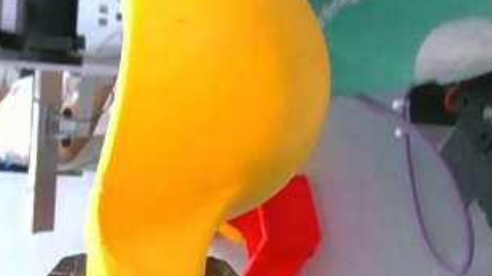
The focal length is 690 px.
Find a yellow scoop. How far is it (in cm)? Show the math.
Location: (225, 75)
Endpoints: (100, 170), (288, 180)
Span in the image = √((288 - 100)² + (180 - 170)²) = 188 px
Physical span ≈ 3.4 cm
Depth = focal length · physical span / span in the image = 690 · 3.4 / 188 = 12.5 cm
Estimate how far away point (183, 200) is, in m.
0.12
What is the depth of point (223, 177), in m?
0.12
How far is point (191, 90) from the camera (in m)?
0.12
